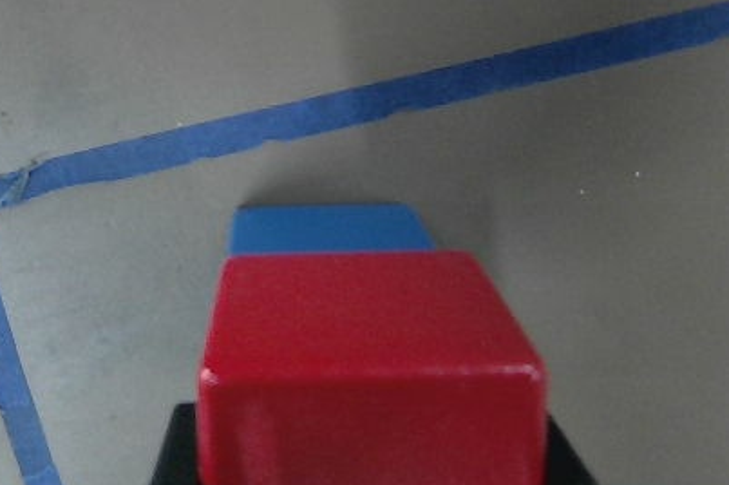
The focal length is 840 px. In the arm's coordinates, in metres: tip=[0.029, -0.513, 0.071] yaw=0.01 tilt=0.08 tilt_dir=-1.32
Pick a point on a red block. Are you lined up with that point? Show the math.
Red block: at (375, 424)
Going straight down, the gripper lands at: (334, 307)
Offset right in the image: about -0.002 m
Offset up in the image: about 0.028 m (as if seen from straight overhead; perspective puts the point's pixel below the landing spot)
Image right, in the arm's axes = (cos(yaw), sin(yaw)) = (cos(0.01), sin(0.01)) = (1.000, 0.010)
Image up, in the arm's axes = (-sin(yaw), cos(yaw)) = (-0.010, 1.000)
Move = offset right * image right + offset up * image up = -0.002 * (1.000, 0.010) + 0.028 * (-0.010, 1.000) = (-0.002, 0.028) m
Target = tip + move = (0.029, -0.513) + (-0.002, 0.028) = (0.027, -0.485) m
Length of the move = sqrt((-0.002)^2 + 0.028^2) = 0.028 m
Lined up (within 0.02 m)? 0.028 >= 0.02, so no
